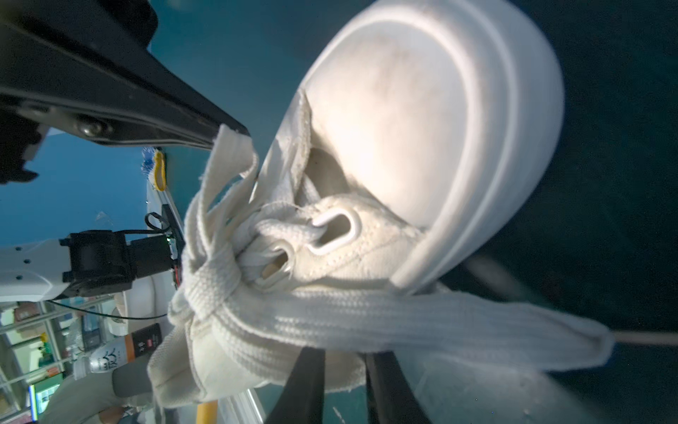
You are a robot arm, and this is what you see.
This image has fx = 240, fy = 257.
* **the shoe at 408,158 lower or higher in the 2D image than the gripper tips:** Higher
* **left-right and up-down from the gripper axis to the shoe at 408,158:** Right: 18 millimetres, up: 68 millimetres
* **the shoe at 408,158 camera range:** 60 millimetres
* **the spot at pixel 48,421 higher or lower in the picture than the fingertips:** Lower
